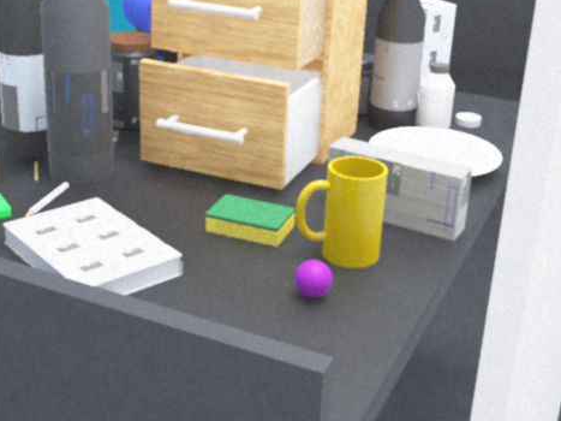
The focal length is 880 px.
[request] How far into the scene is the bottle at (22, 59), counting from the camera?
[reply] around 120.1 cm
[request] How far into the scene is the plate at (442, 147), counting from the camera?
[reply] around 136.2 cm
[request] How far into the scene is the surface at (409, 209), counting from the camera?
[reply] around 110.2 cm
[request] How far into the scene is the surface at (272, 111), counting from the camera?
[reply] around 114.0 cm
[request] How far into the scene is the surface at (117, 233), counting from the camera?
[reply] around 101.2 cm
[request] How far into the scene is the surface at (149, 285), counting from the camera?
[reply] around 95.9 cm
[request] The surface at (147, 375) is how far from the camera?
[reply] around 66.1 cm
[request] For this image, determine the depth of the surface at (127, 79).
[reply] around 133.7 cm
